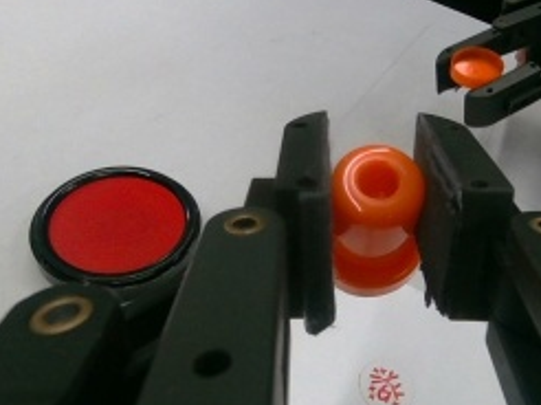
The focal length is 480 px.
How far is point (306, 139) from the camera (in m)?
0.093
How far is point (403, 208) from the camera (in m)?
0.095
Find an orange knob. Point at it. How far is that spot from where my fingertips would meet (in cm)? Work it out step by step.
Where the fingertips would meet: pixel (359, 179), depth ≈ 10.8 cm
Orange knob: pixel (379, 188), depth ≈ 10.0 cm
Forward = object depth - fingertip depth = 10.0 - 10.8 = -0.8 cm
Right of the fingertips ≈ 0.4 cm
Down from the fingertips ≈ 0.2 cm
Straight-line distance = √(forward² + right² + down²) = √((-0.8)² + 0.4² + 0.2²) = 0.9 cm
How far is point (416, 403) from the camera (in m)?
0.195
